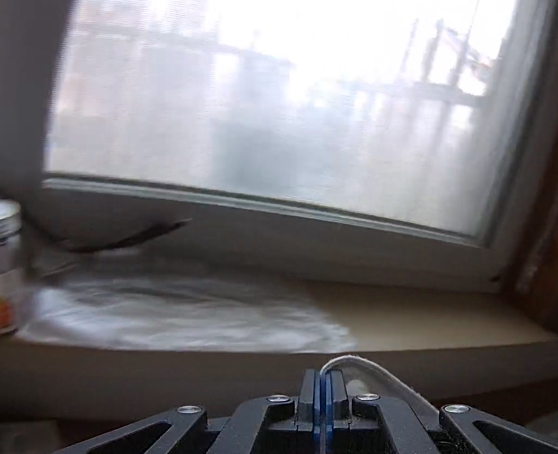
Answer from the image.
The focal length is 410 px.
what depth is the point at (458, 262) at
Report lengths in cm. 51.7 centimetres
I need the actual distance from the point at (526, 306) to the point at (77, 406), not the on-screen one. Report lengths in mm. 578 millimetres
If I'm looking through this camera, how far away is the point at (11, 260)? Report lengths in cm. 23.7 centimetres
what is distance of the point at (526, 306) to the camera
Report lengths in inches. 20.1 inches
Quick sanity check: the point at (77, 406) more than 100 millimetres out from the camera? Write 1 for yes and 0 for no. 1
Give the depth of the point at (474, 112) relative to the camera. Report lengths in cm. 47.8 centimetres
